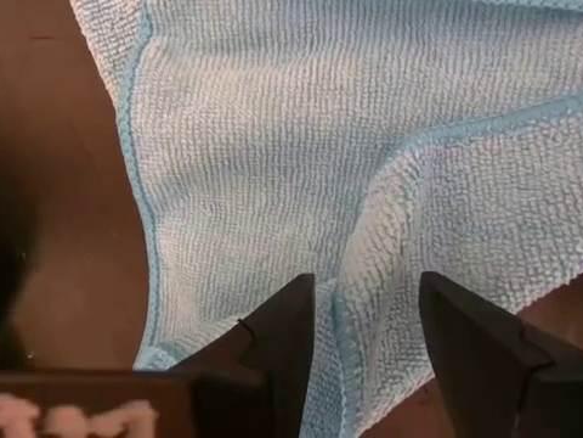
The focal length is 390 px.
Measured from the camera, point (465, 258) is 11.1 centimeters away.
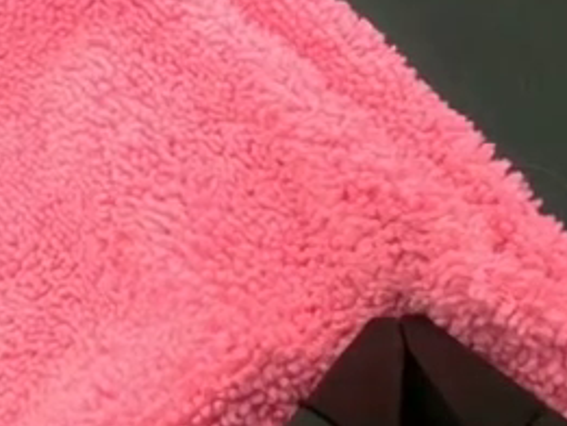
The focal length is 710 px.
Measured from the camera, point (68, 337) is 13.6 centimeters away.
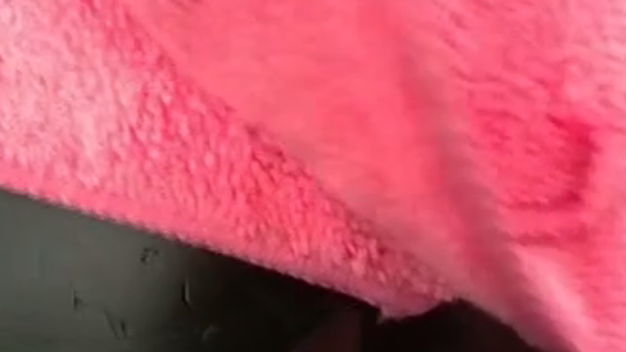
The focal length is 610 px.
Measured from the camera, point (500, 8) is 10.3 centimeters away.
